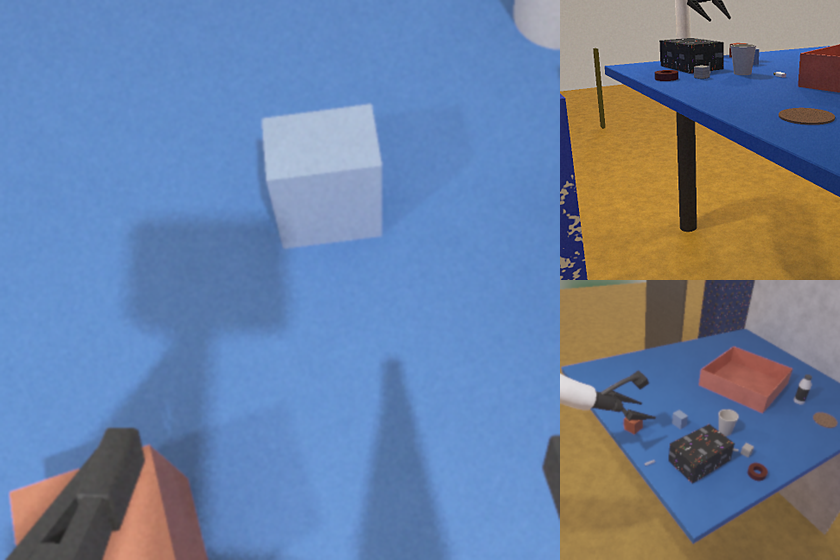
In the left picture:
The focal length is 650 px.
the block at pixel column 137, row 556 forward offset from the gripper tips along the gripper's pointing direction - 1.5 inches
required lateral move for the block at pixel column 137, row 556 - left
